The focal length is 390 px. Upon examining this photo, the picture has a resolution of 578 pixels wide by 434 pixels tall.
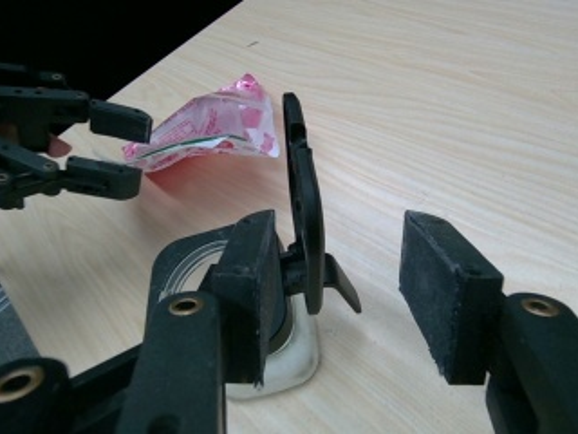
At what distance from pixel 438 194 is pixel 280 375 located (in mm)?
176

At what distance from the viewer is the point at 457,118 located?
1.099ft

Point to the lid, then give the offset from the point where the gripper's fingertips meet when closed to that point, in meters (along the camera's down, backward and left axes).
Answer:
[304, 201], offset (-0.011, 0.001, 0.009)

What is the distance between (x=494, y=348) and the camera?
71 mm

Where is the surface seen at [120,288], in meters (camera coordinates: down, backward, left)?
(0.058, -0.326, 0.138)

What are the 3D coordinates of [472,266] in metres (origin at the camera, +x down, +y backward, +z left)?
(0.009, -0.072, -0.035)

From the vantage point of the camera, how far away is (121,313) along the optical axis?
310 mm

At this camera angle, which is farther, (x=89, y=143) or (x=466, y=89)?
(x=89, y=143)

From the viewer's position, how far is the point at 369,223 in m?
0.30

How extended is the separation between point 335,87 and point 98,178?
0.855 feet

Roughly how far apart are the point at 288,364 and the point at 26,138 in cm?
22.6

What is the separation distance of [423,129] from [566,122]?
0.11 metres

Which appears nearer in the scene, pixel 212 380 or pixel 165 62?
pixel 212 380

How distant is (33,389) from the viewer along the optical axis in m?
0.06

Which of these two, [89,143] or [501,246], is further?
[89,143]

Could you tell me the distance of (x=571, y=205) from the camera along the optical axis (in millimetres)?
260

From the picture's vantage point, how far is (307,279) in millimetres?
138

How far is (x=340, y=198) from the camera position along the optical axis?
12.53 inches
